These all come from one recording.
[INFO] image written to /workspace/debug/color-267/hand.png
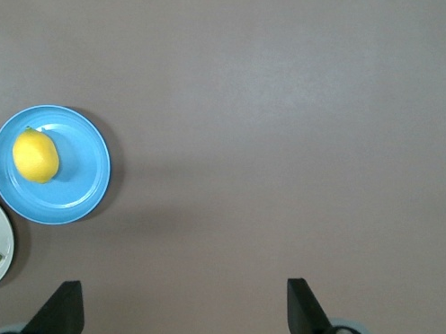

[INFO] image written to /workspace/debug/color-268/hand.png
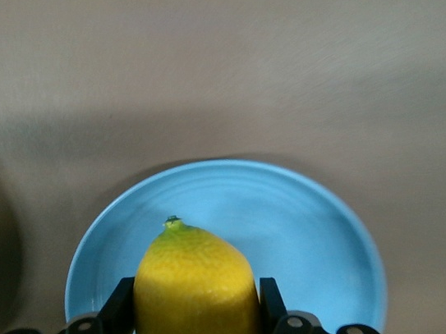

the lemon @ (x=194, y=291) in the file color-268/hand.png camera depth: 13.5 centimeters
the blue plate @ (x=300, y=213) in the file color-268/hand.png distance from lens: 19.6 centimeters
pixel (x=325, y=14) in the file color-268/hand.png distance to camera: 18.7 centimeters
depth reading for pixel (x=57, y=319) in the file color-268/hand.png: 21.7 centimeters
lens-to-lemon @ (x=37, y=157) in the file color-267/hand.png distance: 51.7 centimeters
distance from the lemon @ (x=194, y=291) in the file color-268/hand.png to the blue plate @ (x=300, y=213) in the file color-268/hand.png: 8.9 centimeters
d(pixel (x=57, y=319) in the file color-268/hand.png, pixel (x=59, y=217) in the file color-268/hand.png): 7.4 centimeters
